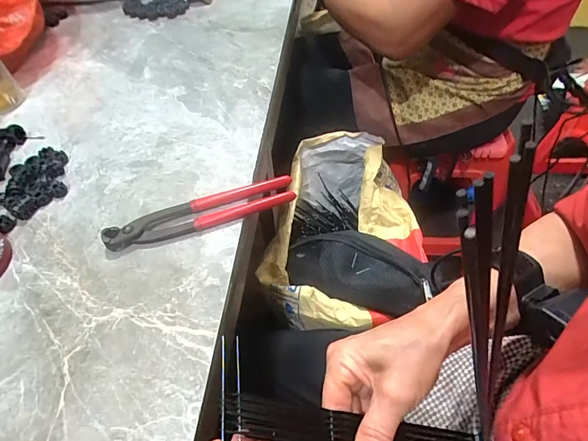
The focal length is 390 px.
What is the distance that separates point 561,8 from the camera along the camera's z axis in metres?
0.61

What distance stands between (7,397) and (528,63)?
2.984ft

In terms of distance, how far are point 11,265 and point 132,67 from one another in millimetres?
364

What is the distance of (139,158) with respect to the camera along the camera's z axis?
18.96 inches

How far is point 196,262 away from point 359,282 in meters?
0.29

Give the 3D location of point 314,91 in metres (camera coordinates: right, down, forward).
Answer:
(0.041, -0.266, 0.795)

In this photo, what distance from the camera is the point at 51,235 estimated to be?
0.42m

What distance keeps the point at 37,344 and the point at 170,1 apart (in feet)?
2.02

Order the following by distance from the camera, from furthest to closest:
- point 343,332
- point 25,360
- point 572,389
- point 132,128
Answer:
point 343,332, point 132,128, point 25,360, point 572,389

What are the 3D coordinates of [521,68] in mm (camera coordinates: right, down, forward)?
(433, -289, 734)

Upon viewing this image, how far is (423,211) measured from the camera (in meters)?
1.22

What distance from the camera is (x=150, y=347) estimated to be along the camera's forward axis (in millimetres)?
334

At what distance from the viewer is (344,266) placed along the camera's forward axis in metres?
0.61

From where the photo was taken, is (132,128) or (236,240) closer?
(236,240)

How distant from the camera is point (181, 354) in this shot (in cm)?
32.9

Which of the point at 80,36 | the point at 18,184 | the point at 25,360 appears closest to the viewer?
the point at 25,360

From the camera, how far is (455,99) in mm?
737

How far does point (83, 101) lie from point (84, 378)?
0.41m

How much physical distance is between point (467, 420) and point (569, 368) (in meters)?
0.21

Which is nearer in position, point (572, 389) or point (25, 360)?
point (572, 389)

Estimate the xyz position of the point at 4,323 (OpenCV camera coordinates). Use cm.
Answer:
(-26.6, 9.5, 35.5)

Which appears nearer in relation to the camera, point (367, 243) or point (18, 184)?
point (18, 184)

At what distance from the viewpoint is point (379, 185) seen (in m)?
0.78
